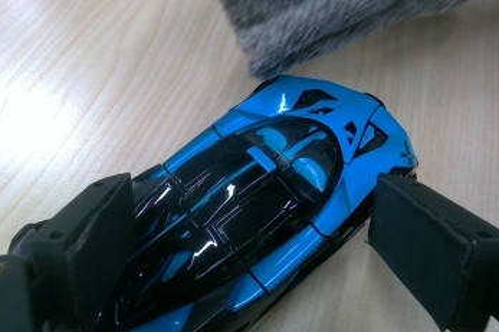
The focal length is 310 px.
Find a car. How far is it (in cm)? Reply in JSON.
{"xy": [253, 203], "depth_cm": 9.5}
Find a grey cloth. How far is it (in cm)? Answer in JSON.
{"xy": [289, 30], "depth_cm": 12.9}
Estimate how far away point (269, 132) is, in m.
0.118
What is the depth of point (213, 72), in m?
0.174
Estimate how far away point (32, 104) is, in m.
0.183
